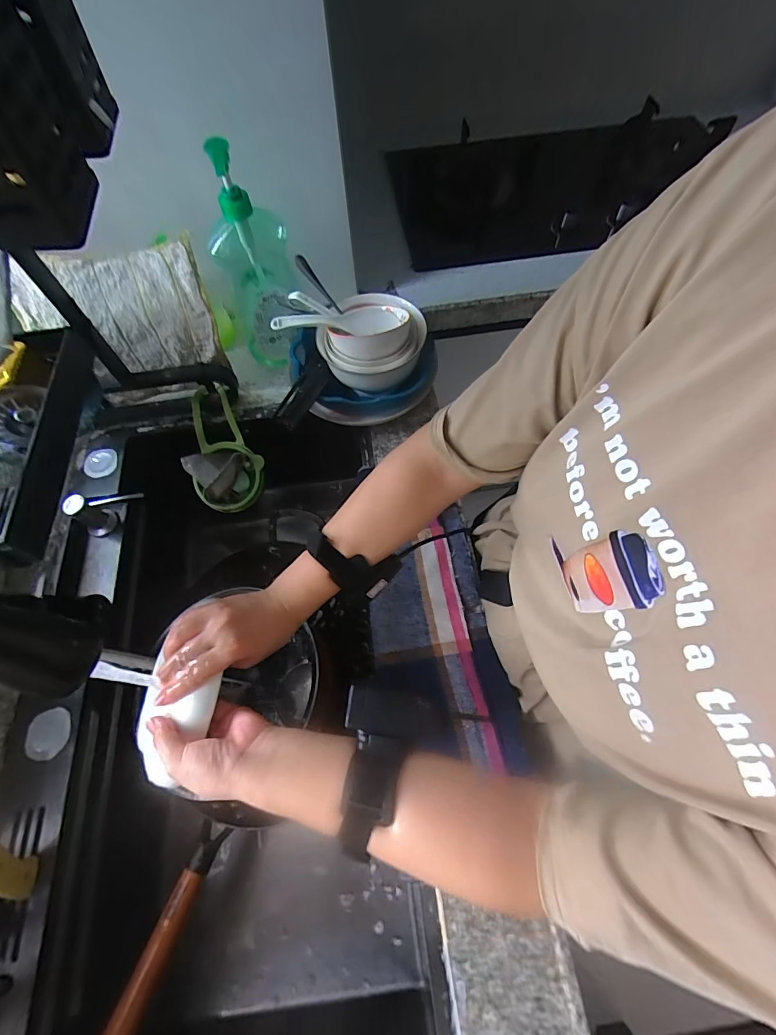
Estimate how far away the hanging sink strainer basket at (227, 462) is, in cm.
64.2
